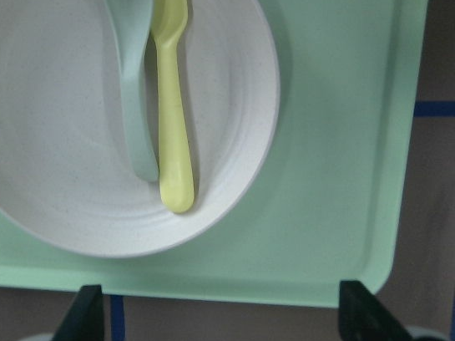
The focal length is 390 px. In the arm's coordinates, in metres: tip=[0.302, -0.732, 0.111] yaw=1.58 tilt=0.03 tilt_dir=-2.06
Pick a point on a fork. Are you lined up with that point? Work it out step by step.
Fork: at (169, 12)
Where the gripper would land: (212, 222)
Gap right in the picture ≈ -0.024 m
Gap up in the picture ≈ 0.134 m
Picture right, in the arm's axes = (cos(yaw), sin(yaw)) = (cos(1.58), sin(1.58)) = (-0.009, 1.000)
Picture up, in the arm's axes = (-sin(yaw), cos(yaw)) = (-1.000, -0.009)
Move = gap right × picture right + gap up × picture up = -0.024 × (-0.009, 1.000) + 0.134 × (-1.000, -0.009) = (-0.134, -0.025) m
Goal = tip + move = (0.302, -0.732) + (-0.134, -0.025) = (0.168, -0.757) m
Length of the move = √((-0.134)² + (-0.025)²) = 0.136 m
Lined up (within 0.02 m)? 0.136 ≥ 0.02, so no
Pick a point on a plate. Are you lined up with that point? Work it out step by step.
Plate: at (31, 87)
Where the gripper would land: (212, 222)
Gap right in the picture ≈ -0.114 m
Gap up in the picture ≈ 0.093 m
Picture right, in the arm's axes = (cos(yaw), sin(yaw)) = (cos(1.58), sin(1.58)) = (-0.009, 1.000)
Picture up, in the arm's axes = (-sin(yaw), cos(yaw)) = (-1.000, -0.009)
Move = gap right × picture right + gap up × picture up = -0.114 × (-0.009, 1.000) + 0.093 × (-1.000, -0.009) = (-0.092, -0.115) m
Goal = tip + move = (0.302, -0.732) + (-0.092, -0.115) = (0.210, -0.847) m
Length of the move = √((-0.092)² + (-0.115)²) = 0.147 m
Lined up (within 0.02 m)? 0.147 ≥ 0.02, so no
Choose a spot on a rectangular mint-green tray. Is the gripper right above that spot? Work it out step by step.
Rectangular mint-green tray: at (315, 223)
Where the gripper would land: (212, 222)
Gap right in the picture ≈ 0.069 m
Gap up in the picture ≈ -0.002 m
Picture right, in the arm's axes = (cos(yaw), sin(yaw)) = (cos(1.58), sin(1.58)) = (-0.009, 1.000)
Picture up, in the arm's axes = (-sin(yaw), cos(yaw)) = (-1.000, -0.009)
Move = gap right × picture right + gap up × picture up = 0.069 × (-0.009, 1.000) + (-0.002) × (-1.000, -0.009) = (0.001, 0.069) m
Goal = tip + move = (0.302, -0.732) + (0.001, 0.069) = (0.303, -0.663) m
Length of the move = √(0.001² + 0.069²) = 0.069 m
Lined up (within 0.02 m)? 0.069 ≥ 0.02, so no
